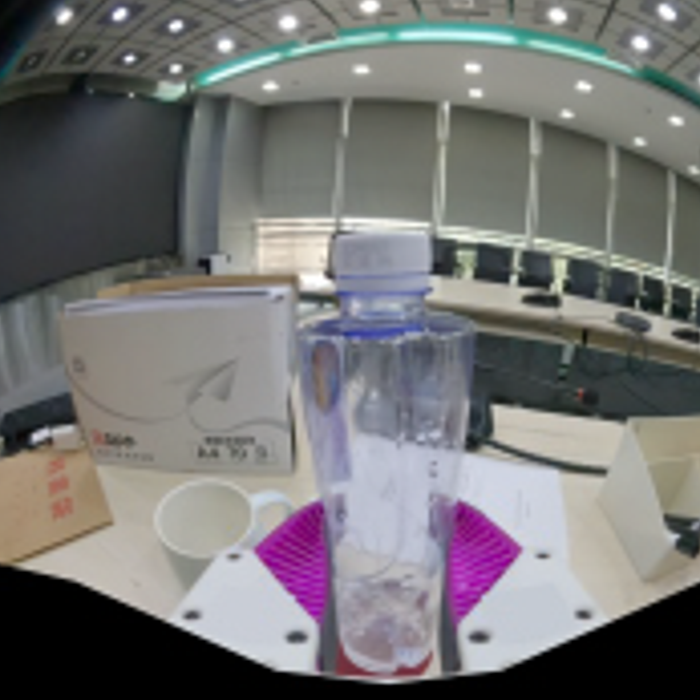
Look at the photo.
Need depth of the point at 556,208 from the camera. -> Roughly 166 in.
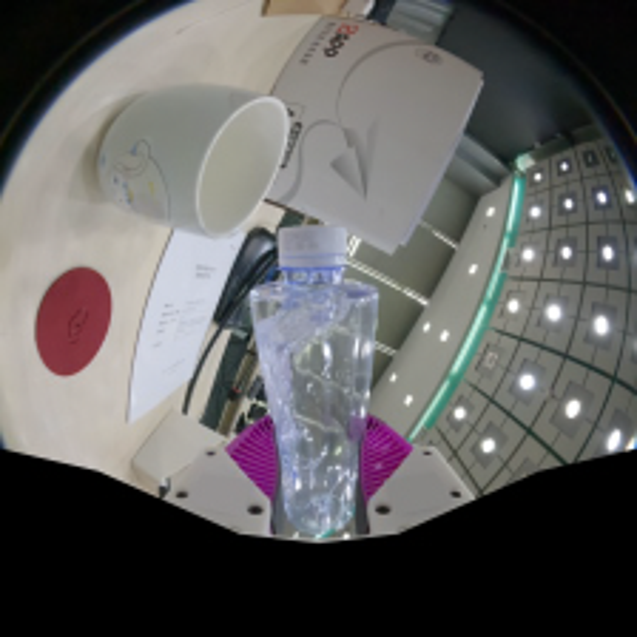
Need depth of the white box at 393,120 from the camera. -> Roughly 7 in.
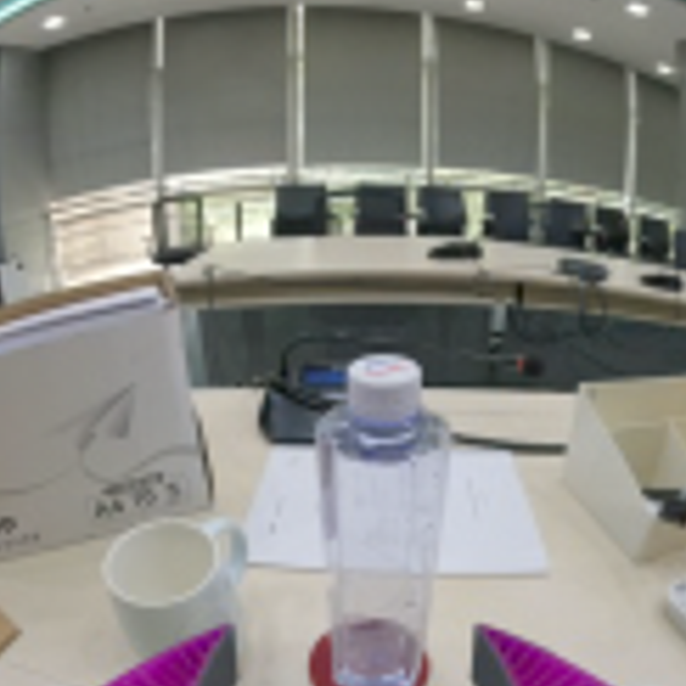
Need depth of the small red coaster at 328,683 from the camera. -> Roughly 11 in.
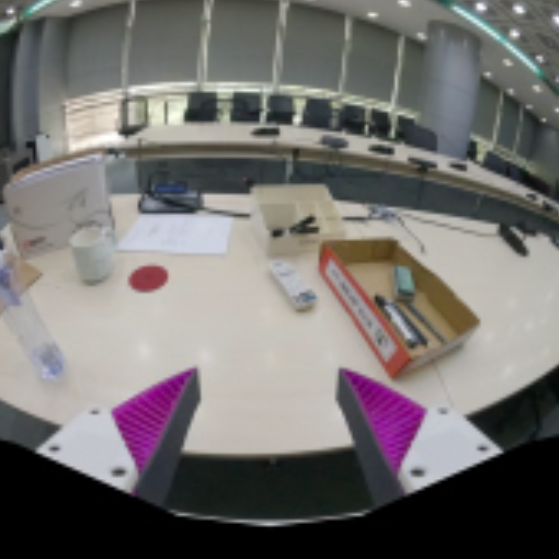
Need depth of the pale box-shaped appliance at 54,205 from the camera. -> Roughly 22 in.
